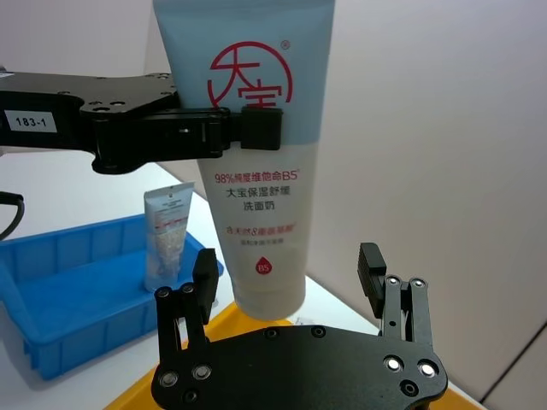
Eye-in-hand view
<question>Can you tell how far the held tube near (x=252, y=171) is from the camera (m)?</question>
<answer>About 0.147 m.</answer>
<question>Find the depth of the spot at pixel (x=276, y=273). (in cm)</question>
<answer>About 18.0 cm.</answer>
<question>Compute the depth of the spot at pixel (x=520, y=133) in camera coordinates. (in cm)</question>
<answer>About 39.2 cm.</answer>
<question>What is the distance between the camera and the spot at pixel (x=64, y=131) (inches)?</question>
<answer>About 5.7 in.</answer>
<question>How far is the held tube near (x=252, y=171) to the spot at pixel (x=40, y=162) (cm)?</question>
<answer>About 77.2 cm.</answer>
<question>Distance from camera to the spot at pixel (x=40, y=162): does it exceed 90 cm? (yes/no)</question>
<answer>No.</answer>
